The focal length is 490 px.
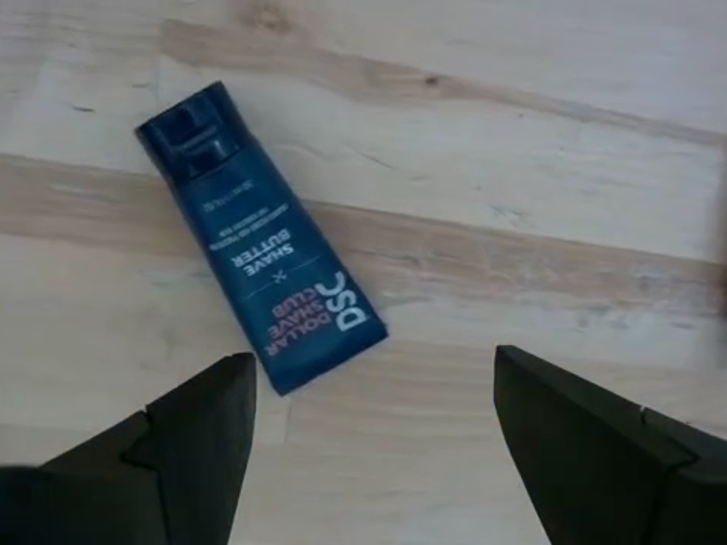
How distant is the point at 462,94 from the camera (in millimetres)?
169

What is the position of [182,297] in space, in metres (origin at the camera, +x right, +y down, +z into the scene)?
(-0.063, 0.009, 0.167)

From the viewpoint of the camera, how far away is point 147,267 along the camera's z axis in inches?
6.38

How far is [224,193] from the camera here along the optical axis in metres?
0.14

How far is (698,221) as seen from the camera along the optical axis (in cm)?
20.1

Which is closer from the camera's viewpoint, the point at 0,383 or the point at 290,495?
the point at 0,383

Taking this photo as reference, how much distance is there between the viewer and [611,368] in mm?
211

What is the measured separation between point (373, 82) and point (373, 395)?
11.5 centimetres

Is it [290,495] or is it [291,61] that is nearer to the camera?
[291,61]

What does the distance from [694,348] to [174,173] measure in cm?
21.8

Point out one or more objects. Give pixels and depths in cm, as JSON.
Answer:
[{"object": "dark blue tube", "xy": [262, 241], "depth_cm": 14.8}]

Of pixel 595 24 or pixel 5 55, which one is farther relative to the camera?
pixel 595 24

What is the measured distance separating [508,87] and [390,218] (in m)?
0.06

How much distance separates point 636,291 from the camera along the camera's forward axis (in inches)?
8.01

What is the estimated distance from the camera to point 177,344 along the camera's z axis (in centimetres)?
17.1

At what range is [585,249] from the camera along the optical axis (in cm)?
19.4

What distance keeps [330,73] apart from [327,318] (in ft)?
0.27

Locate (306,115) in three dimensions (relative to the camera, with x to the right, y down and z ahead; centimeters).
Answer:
(-1.9, -5.1, 16.0)
